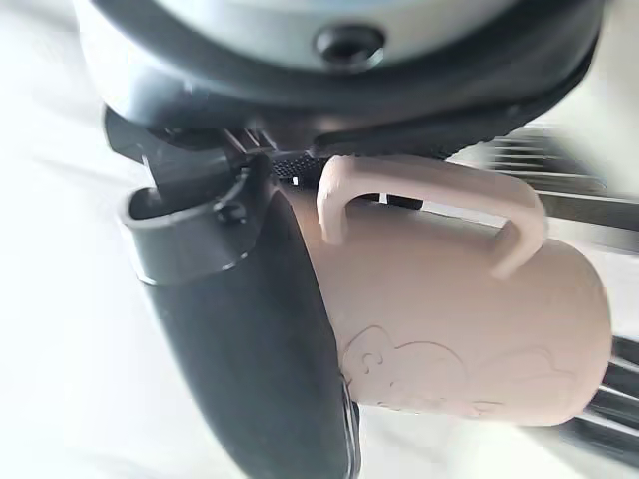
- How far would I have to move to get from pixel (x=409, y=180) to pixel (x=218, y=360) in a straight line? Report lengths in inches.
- 2.6 inches.
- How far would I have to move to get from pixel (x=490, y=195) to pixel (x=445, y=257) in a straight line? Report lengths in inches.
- 0.9 inches.
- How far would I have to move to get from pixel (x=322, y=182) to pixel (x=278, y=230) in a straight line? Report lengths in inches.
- 1.0 inches.
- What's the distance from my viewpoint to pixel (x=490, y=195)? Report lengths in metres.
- 0.089 metres.
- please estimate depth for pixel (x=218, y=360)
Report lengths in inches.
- 2.7 inches.
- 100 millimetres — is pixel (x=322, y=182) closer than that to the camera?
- Yes.
